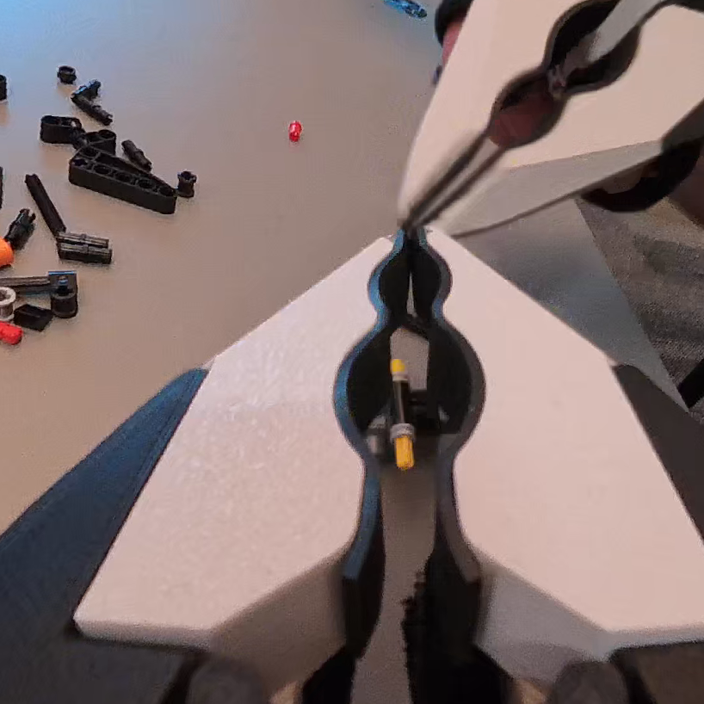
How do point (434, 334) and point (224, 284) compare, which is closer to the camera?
Point (434, 334).
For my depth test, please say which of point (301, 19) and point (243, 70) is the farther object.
Point (301, 19).
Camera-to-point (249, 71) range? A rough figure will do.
About 36cm.
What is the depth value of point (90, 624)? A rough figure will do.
About 7cm.
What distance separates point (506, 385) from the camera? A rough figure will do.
About 9cm.
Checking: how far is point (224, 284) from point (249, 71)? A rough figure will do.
About 16cm.
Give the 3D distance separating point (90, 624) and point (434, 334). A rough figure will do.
About 6cm.
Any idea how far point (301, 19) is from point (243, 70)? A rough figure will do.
About 9cm.
